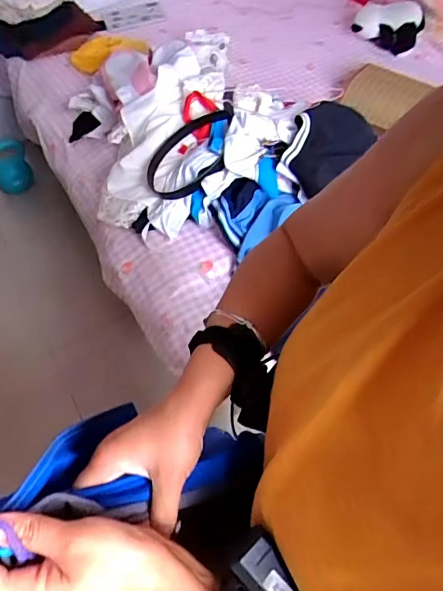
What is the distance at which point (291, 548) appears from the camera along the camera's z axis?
30.0cm

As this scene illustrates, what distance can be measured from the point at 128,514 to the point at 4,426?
4.894 ft

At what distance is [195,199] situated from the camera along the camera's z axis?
119.7 centimetres

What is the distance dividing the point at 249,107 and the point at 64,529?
1.137m

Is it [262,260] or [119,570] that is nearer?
[119,570]

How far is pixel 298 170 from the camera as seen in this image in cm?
114.1

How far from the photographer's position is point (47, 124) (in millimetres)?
1489

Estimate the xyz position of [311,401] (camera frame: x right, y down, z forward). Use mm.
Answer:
(59, 69, 301)

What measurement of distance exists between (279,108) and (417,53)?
0.663 metres

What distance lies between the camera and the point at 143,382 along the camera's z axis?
1.892 m

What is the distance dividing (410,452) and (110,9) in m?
1.960

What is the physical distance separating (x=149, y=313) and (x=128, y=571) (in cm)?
86.6

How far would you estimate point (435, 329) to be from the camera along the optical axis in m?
0.238

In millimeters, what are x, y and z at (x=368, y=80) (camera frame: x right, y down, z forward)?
(449, -654, 1420)

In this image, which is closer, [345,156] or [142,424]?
[142,424]

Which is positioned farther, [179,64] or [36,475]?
[179,64]

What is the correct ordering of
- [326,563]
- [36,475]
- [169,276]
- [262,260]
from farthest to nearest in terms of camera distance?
[169,276] → [262,260] → [36,475] → [326,563]

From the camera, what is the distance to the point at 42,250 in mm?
1939

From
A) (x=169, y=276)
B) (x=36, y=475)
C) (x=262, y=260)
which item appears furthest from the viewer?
(x=169, y=276)

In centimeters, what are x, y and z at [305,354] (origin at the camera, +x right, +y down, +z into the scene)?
(6.1, 4.3, 33.3)

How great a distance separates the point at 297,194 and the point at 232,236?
0.194 metres

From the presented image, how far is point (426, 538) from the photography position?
21.4cm

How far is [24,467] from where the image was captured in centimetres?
161.6
